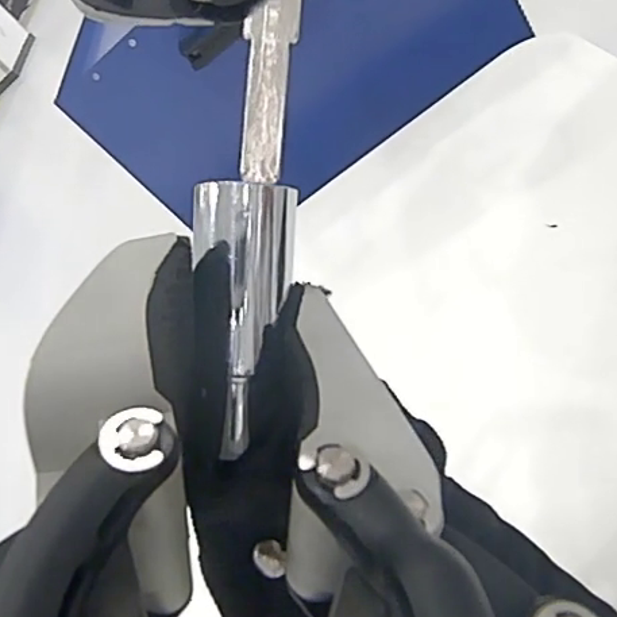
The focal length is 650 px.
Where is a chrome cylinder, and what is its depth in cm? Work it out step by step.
Position in the image: (246, 219)
Opposite edges: (227, 458), (246, 182)
Apparent span = sqrt((246 - 227)^2 + (458 - 182)^2) = 277 px
Actual span: about 4.7 cm
Depth = focal length * actual span / apparent span = 650 * 4.7 / 277 = 11.0 cm
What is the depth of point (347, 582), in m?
0.08
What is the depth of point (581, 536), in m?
0.31
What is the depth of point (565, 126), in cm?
47.3
